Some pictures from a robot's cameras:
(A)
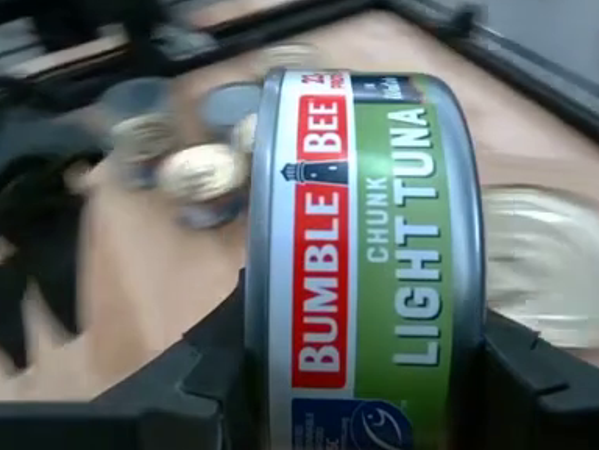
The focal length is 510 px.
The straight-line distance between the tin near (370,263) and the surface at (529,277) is 15.9 inches.
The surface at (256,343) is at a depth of 3.0 inches.
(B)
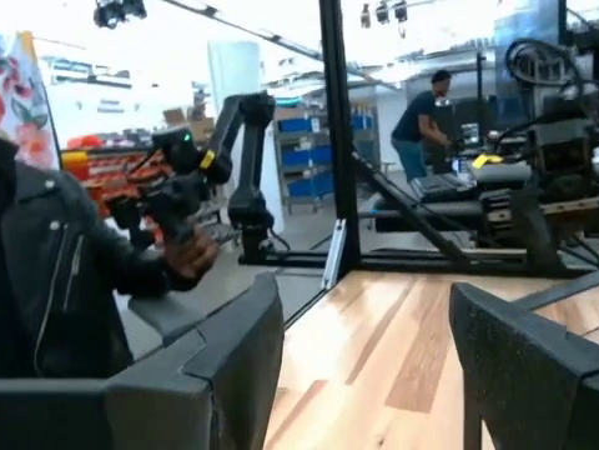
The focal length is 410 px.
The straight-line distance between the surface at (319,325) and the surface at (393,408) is 7.7 inches.
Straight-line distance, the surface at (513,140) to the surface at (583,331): 9.5 inches.
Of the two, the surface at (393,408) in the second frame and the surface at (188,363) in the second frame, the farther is the surface at (393,408) in the second frame.
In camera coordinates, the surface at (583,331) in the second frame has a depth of 17.7 inches.
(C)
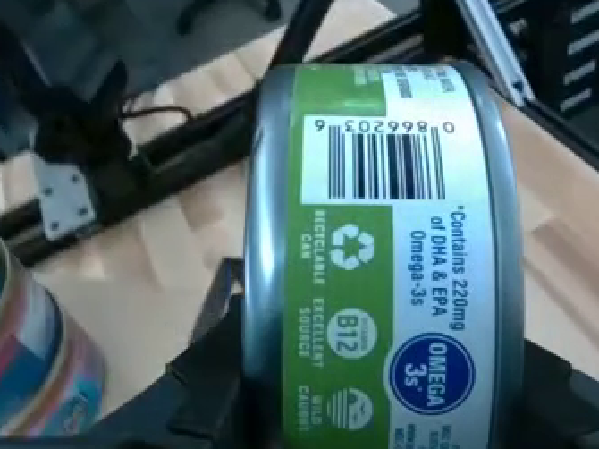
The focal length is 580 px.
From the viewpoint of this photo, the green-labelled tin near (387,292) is 2.5 inches away.
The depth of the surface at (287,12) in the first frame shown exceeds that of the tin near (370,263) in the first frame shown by 28.0 inches.
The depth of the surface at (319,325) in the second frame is 22.0 inches.
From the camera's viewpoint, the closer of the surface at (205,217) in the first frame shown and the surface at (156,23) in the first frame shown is the surface at (205,217) in the first frame shown.
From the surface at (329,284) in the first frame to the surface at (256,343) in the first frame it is 0.6 inches.
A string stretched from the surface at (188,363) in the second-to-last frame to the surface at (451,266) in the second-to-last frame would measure 28.2 inches.
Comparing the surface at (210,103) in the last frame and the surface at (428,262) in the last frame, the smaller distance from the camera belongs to the surface at (428,262) in the last frame.
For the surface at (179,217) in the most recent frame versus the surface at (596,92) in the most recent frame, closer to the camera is the surface at (179,217) in the most recent frame.
